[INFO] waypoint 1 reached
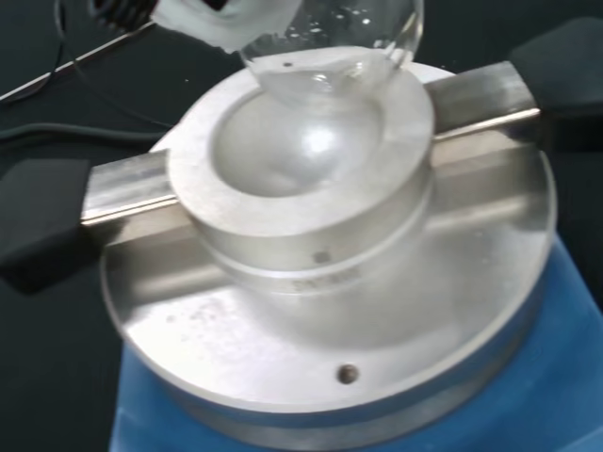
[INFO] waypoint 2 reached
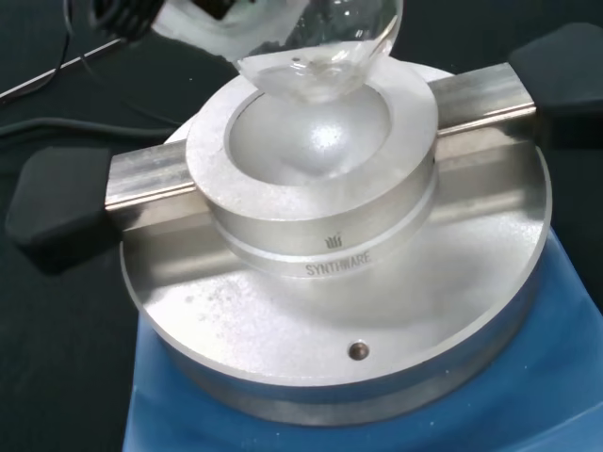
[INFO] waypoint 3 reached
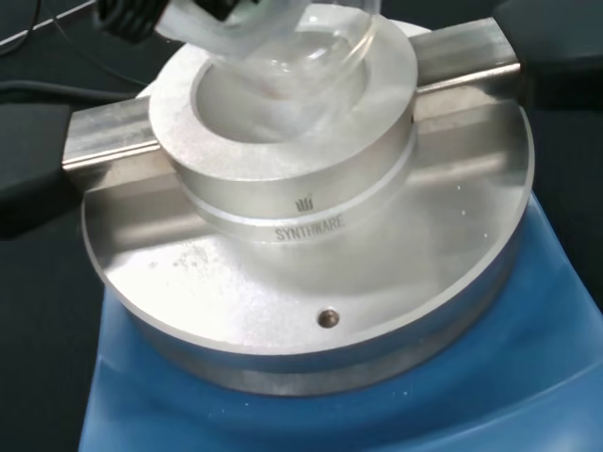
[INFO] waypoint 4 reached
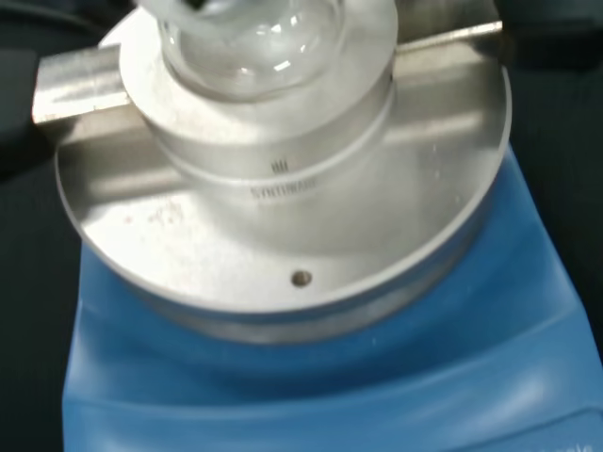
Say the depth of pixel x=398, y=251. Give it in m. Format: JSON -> {"result_m": 0.152}
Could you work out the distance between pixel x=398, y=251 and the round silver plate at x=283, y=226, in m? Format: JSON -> {"result_m": 0.032}
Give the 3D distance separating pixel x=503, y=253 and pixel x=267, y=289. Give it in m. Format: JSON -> {"result_m": 0.080}
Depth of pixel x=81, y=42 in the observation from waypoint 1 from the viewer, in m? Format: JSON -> {"result_m": 0.480}
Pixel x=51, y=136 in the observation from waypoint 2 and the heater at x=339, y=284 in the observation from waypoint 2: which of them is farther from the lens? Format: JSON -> {"result": "pixel x=51, y=136 in the observation from waypoint 2"}
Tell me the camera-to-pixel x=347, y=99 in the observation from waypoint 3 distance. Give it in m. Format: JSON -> {"result_m": 0.164}
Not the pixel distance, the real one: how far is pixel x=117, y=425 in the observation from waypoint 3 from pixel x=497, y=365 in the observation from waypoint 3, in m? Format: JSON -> {"result_m": 0.113}
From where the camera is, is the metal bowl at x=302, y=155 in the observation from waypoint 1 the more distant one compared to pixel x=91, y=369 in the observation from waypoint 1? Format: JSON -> {"result": false}
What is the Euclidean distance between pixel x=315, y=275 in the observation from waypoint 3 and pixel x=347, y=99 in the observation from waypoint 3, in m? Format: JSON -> {"result_m": 0.051}
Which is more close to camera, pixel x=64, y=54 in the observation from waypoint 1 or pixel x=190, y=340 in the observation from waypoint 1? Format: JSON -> {"result": "pixel x=190, y=340 in the observation from waypoint 1"}
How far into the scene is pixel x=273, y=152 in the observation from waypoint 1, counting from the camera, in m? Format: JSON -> {"result_m": 0.180}
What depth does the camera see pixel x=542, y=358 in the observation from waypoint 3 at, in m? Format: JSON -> {"result_m": 0.165}
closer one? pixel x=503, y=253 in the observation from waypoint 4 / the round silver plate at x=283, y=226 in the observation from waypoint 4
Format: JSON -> {"result": "round silver plate at x=283, y=226 in the observation from waypoint 4"}
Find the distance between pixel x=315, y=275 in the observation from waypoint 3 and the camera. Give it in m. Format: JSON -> {"result_m": 0.155}
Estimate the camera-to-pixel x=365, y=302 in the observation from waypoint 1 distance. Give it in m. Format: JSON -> {"result_m": 0.156}
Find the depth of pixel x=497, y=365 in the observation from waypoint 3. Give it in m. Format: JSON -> {"result_m": 0.167}
